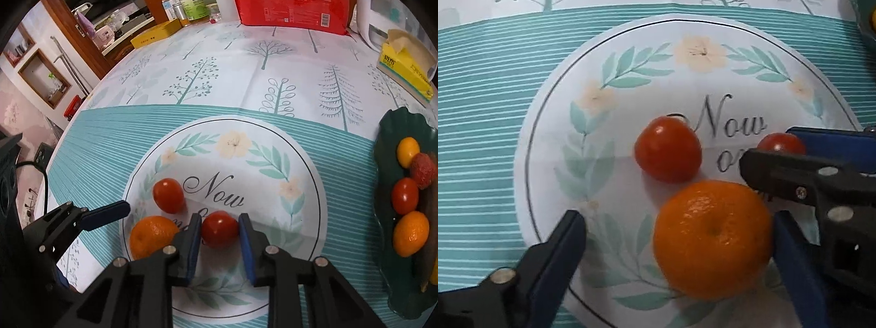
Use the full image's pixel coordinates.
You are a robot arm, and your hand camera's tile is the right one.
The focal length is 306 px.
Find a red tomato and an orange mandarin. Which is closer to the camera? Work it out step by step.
Red tomato: at (668, 149), depth ≈ 12.3 cm
Orange mandarin: at (711, 237), depth ≈ 9.7 cm
Comparison: 9.7 < 12.3
Closer: orange mandarin
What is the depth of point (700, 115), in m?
0.16
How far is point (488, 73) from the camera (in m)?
0.15
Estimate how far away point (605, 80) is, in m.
0.16
